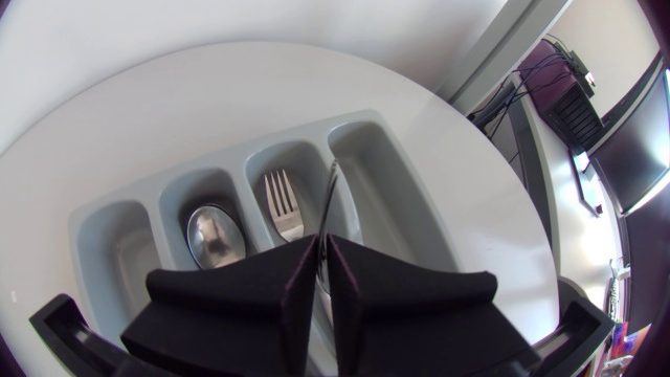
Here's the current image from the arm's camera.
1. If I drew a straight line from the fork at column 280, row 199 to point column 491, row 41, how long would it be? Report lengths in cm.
36.4 cm
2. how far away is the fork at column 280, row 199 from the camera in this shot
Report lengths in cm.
19.0 cm
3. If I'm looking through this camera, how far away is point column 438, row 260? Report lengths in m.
0.181 m
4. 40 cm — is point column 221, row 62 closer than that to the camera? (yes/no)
Yes
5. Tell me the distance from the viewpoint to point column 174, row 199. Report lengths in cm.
14.1 cm
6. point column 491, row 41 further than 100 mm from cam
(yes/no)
Yes
